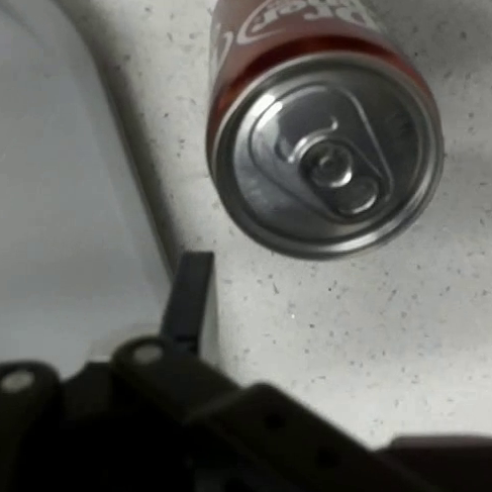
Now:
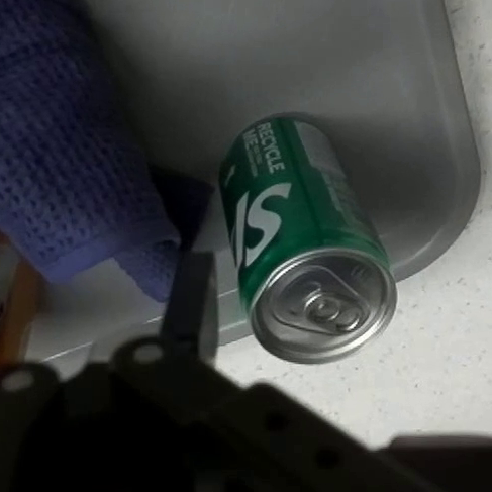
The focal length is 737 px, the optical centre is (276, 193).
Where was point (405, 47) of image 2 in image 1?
hidden
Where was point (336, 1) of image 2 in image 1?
[89, 302]
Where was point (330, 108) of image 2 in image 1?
hidden
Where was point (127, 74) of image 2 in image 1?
out of view
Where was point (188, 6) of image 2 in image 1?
out of view
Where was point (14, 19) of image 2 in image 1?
out of view
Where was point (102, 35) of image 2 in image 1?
out of view
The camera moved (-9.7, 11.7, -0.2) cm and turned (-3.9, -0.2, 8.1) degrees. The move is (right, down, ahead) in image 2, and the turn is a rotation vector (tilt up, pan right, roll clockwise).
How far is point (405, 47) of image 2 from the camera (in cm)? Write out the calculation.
Same point in image 1: hidden, so can't triangulate
Depth ≈ 32.6 cm
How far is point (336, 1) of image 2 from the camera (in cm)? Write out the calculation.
Same point in image 1: (89, 302)
Lens distortion: small
Without the rotation = (89, 302) rotated by (3.9, 0.2, -8.1) degrees = (107, 276)
Disparity in y = 276 − 1 = 275 px
Pixels from centre = 276 − 193 = 83 px
Depth = (focal length × move down − pixels from centre × move ahead) ÷ disparity = (737 × 11.7 − 83 × (-0.2)) ÷ 275 = (8622.9 − (-16.6)) ÷ 275 = 8639.5 ÷ 275 = 31.4 cm
